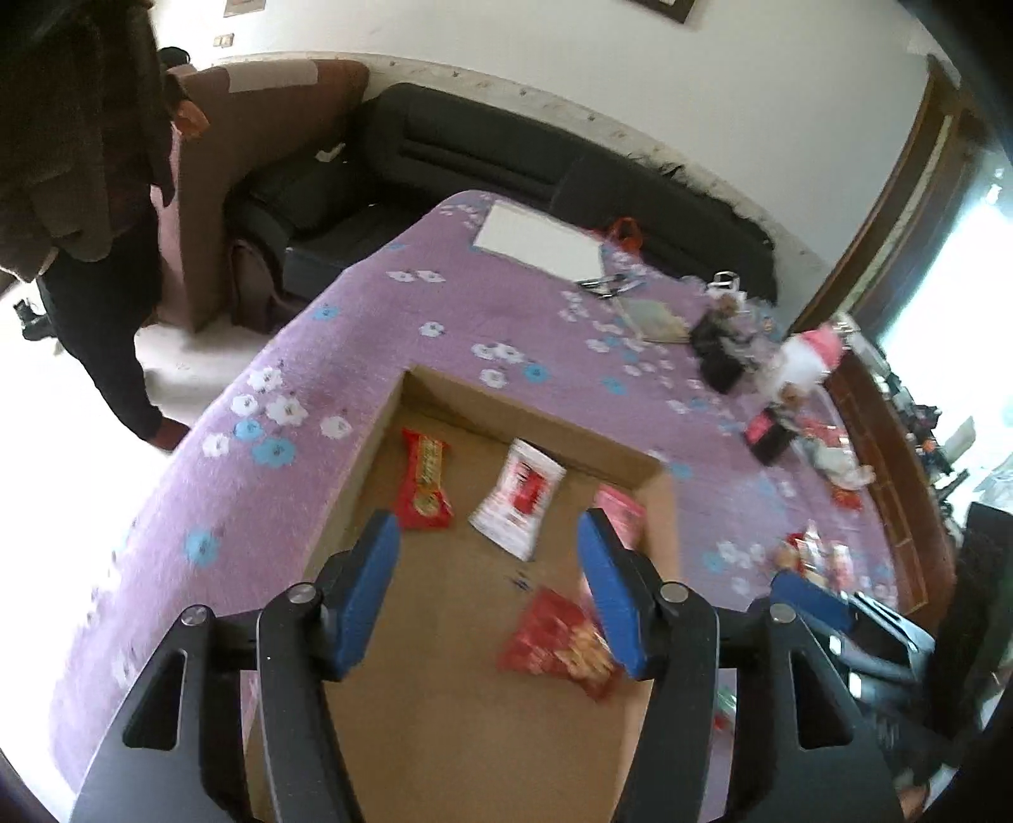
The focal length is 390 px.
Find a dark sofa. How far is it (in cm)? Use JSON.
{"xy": [506, 151], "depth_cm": 118.8}
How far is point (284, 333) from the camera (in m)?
0.267
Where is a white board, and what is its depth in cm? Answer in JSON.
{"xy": [539, 240], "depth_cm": 51.9}
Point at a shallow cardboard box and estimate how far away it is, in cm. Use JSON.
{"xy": [525, 415], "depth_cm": 25.4}
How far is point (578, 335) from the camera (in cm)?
40.1
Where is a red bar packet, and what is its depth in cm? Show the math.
Pixel: (425, 477)
Opposite edges: (422, 530), (426, 435)
Apparent span = √((426 − 422)² + (530 − 435)²) = 95 px
Actual span ≈ 5.7 cm
Depth = focal length × actual span ÷ apparent span = 390 × 5.7 ÷ 95 = 23.4 cm
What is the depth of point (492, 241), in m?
0.478
